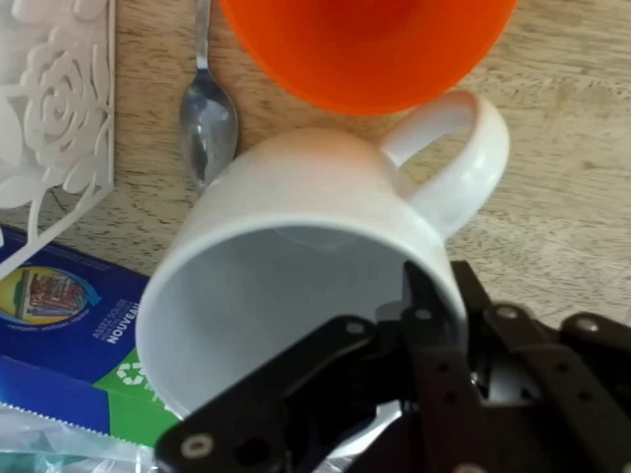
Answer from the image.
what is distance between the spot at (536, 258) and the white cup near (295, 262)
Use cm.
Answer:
12.2cm
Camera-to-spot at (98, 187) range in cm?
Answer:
22.8cm
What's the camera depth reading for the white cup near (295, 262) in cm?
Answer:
22.8cm
